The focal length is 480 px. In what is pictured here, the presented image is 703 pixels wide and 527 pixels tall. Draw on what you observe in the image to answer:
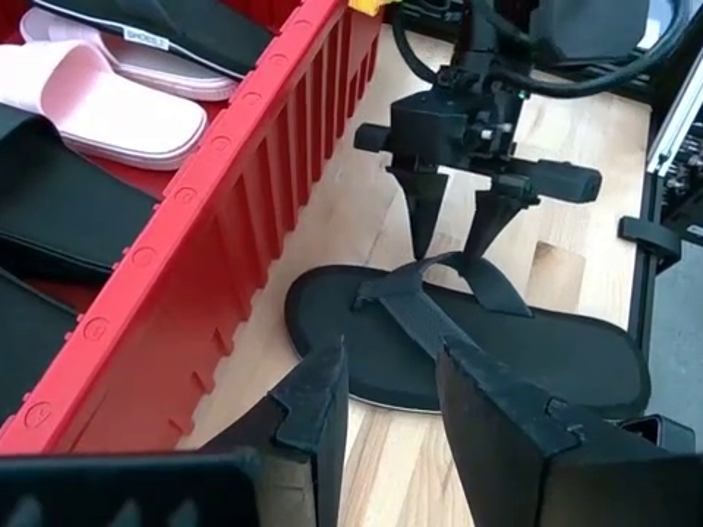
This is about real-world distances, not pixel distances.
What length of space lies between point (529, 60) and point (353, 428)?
0.923 ft

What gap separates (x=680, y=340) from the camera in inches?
54.21

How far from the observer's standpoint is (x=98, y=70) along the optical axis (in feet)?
1.48

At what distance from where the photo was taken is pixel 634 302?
430 mm

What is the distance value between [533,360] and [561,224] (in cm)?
16.5

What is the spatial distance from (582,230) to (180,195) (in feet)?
1.32

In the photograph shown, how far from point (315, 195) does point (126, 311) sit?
0.30 metres

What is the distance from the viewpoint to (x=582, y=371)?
14.45 inches

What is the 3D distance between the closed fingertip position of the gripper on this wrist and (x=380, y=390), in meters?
0.26

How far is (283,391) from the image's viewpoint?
7.6cm

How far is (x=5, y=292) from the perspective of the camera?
31.3cm

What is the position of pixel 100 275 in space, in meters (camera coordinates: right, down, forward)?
(-0.183, 0.009, 0.341)

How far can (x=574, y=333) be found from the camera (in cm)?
38.4

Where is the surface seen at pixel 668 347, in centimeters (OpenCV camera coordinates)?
(91.7, 24.4, 136.3)

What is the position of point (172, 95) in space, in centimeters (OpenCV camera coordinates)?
(-17.2, -16.1, 45.2)

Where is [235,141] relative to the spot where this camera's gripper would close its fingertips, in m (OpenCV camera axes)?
(-0.062, -0.075, 0.103)

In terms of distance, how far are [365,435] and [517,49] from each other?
0.28 meters

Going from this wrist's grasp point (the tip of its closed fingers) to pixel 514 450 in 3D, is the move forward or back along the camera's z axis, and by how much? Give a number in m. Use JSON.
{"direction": "back", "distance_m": 0.042}

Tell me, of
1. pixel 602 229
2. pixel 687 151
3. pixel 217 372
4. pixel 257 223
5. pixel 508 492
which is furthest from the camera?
pixel 687 151

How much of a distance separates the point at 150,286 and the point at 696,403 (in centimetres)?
154.8

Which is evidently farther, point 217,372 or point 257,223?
point 217,372

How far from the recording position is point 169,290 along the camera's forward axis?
194 mm

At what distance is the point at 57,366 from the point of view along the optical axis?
0.16 meters

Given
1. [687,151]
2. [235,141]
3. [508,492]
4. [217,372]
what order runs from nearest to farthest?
[508,492]
[235,141]
[217,372]
[687,151]

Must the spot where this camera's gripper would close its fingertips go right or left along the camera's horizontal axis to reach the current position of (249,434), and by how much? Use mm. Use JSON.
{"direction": "left", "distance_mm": 23}

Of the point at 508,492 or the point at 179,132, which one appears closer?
the point at 508,492

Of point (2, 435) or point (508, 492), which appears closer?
point (508, 492)
